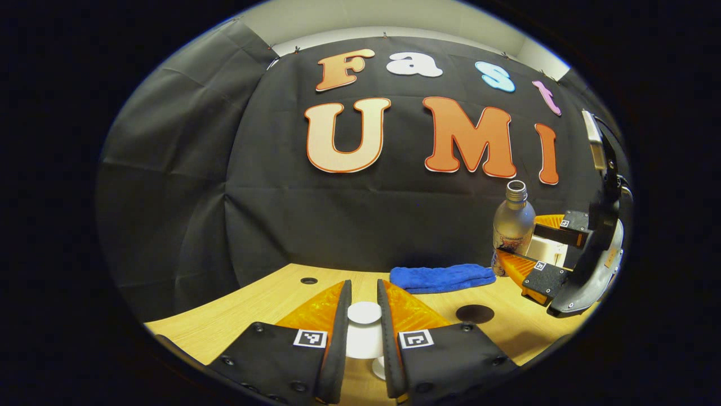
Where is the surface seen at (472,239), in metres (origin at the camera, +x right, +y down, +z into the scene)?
(0.401, 0.136, 0.559)

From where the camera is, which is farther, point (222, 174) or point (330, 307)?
point (222, 174)

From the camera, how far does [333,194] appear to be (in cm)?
61.3

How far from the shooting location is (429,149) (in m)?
0.552

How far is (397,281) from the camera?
50.6 cm

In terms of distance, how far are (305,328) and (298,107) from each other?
796 mm

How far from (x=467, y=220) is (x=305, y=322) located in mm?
628

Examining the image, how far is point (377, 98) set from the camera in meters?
0.550

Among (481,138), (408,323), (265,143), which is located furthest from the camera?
(265,143)

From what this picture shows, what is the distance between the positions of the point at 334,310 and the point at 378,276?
0.565 metres

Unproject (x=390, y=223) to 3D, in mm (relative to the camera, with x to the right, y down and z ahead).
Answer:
(98, 62, 606)

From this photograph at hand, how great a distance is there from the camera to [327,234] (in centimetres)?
63.9

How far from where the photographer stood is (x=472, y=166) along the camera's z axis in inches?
20.57

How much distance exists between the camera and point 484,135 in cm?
49.3

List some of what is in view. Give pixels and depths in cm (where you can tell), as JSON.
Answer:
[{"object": "white teacup lid", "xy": [364, 313], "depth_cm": 8.9}, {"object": "folded blue cloth", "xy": [442, 277], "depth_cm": 49.5}, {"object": "table", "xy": [265, 304], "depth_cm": 33.2}, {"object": "bottle", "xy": [513, 223]}, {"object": "dark round coaster", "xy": [475, 313], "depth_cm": 28.4}]

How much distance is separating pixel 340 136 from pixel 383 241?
1.476 feet

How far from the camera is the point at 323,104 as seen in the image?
58.9 centimetres

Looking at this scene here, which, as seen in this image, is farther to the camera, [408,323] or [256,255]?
[256,255]
